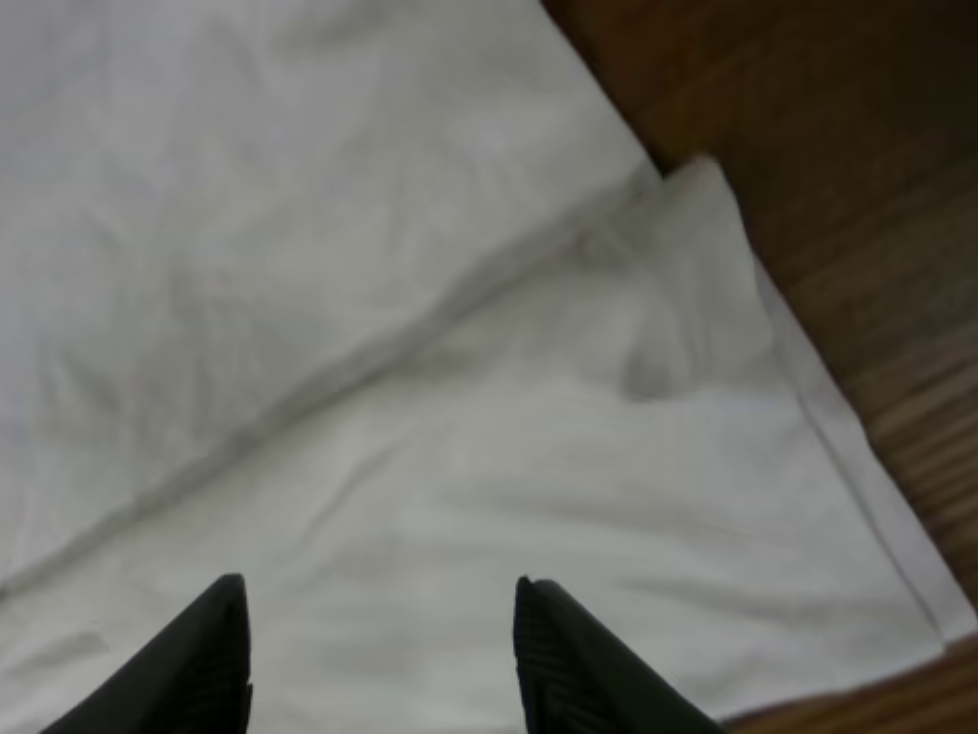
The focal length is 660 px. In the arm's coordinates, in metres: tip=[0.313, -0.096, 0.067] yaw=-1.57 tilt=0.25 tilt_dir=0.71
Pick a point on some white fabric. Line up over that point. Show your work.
White fabric: pixel (129, 215)
Going straight down, the gripper lands at: (449, 430)
Error right in the image ≈ -0.084 m
Error up in the image ≈ 0.053 m
Image right, in the arm's axes = (cos(yaw), sin(yaw)) = (cos(-1.57), sin(-1.57)) = (0.001, -1.000)
Image up, in the arm's axes = (-sin(yaw), cos(yaw)) = (1.000, 0.001)
Move = error right × image right + error up × image up = -0.084 × (0.001, -1.000) + 0.053 × (1.000, 0.001) = (0.053, 0.084) m
Goal = tip + move = (0.313, -0.096) + (0.053, 0.084) = (0.366, -0.012) m
Distance to move = √(0.053² + 0.084²) = 0.099 m
Lined up before moving (within 0.02 m)? 0.099 ≥ 0.02, so no
